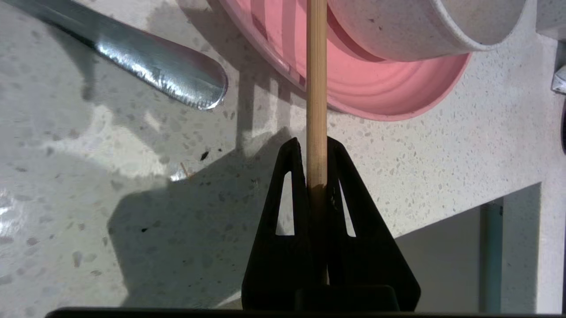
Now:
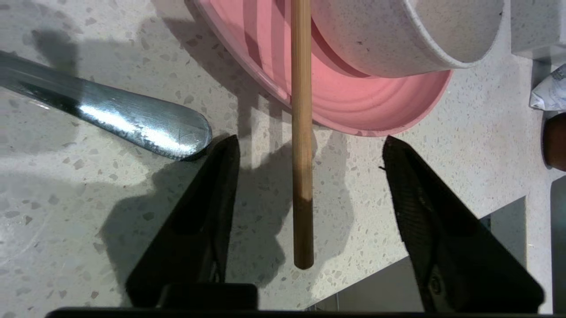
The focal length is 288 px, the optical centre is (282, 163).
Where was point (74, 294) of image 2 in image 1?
[92, 229]
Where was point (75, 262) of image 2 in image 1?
[93, 199]
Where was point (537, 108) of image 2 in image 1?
[560, 92]
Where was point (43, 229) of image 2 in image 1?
[63, 162]
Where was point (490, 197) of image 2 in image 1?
[505, 179]
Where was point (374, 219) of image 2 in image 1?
[386, 188]
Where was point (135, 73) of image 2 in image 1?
[154, 17]
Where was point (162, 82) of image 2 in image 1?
[181, 28]
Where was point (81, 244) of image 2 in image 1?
[99, 181]
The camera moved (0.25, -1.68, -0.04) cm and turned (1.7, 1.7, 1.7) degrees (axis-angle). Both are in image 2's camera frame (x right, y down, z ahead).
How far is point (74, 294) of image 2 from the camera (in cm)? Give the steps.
Same point in image 1: (92, 229)
Lens distortion: small
Without the rotation = (92, 229) rotated by (-1.7, -1.7, -1.7) degrees = (80, 245)
Disparity in y = 245 - 294 = -49 px
Pixels from centre = 245 - 163 = 82 px
Depth = (focal length · move down - pixels from centre · move ahead) / disparity = (288 · (-1.68) - 82 · (-0.04)) / (-49) = (-483.84 - (-3.28)) / (-49) = -480.56 / (-49) = 9.8 cm
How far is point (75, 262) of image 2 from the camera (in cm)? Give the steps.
Same point in image 1: (93, 199)
Lens distortion: small
Without the rotation = (93, 199) rotated by (-1.7, -1.7, -1.7) degrees = (81, 214)
Disparity in y = 214 - 262 = -48 px
Pixels from centre = 214 - 163 = 51 px
Depth = (focal length · move down - pixels from centre · move ahead) / disparity = (288 · (-1.68) - 51 · (-0.04)) / (-48) = (-483.84 - (-2.04)) / (-48) = -481.8 / (-48) = 10.0 cm
